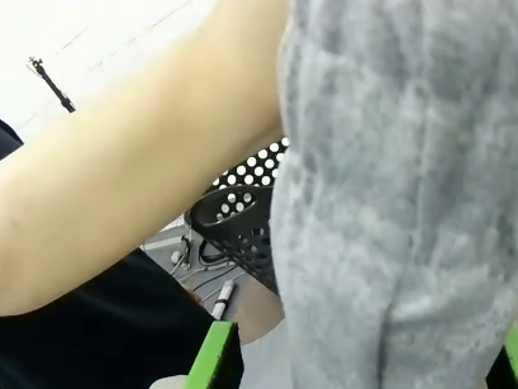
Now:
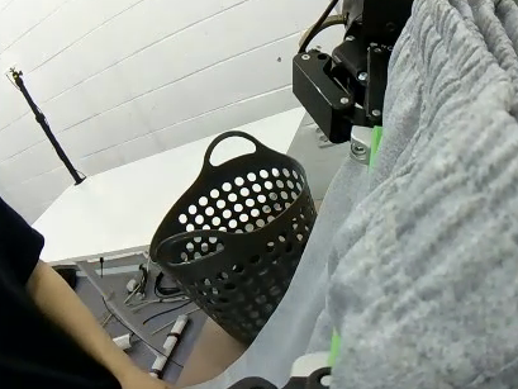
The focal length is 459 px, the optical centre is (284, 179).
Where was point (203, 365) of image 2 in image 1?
[249, 326]
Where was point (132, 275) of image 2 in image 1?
[175, 247]
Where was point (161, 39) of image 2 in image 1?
[177, 9]
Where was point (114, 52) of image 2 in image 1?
[131, 28]
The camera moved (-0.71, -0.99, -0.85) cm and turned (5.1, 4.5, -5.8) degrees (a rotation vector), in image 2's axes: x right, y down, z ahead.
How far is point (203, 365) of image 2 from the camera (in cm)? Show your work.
Same point in image 1: (249, 326)
Lens distortion: too large to triangulate
Depth by eye ≈ 65.0 cm
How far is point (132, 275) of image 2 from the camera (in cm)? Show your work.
Same point in image 1: (175, 247)
Lens distortion: too large to triangulate
Depth by eye ≈ 265.1 cm
